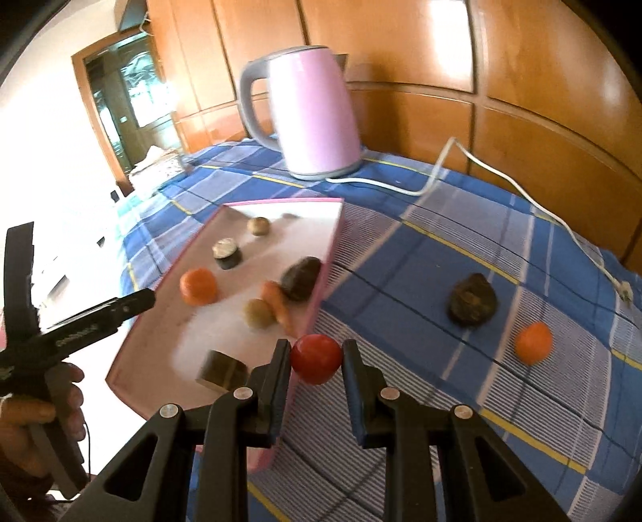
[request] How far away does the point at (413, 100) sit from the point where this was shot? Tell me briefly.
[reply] The point at (413, 100) lies at roughly 348 millimetres from the camera.
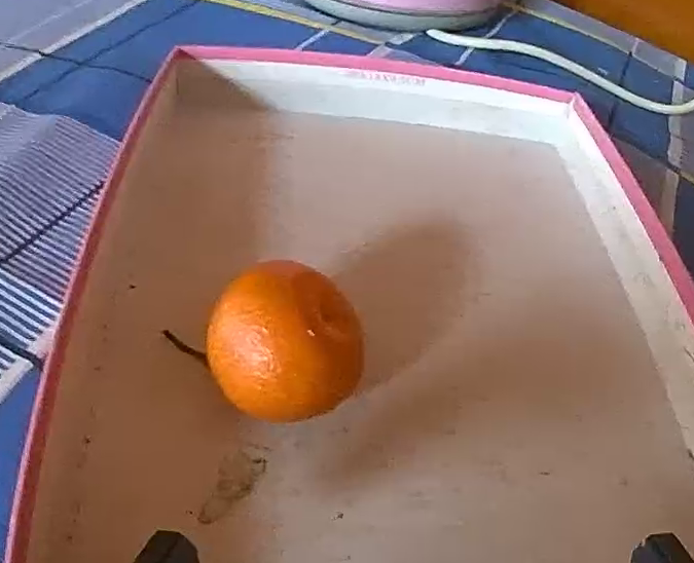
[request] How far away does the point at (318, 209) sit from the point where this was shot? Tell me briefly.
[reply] The point at (318, 209) lies at roughly 231 millimetres from the camera.
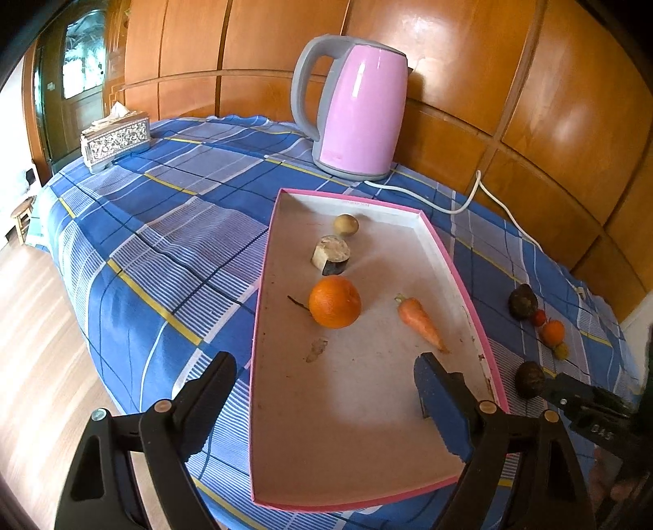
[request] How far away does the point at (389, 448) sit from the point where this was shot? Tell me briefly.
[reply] The point at (389, 448) lies at roughly 141 millimetres from the camera.
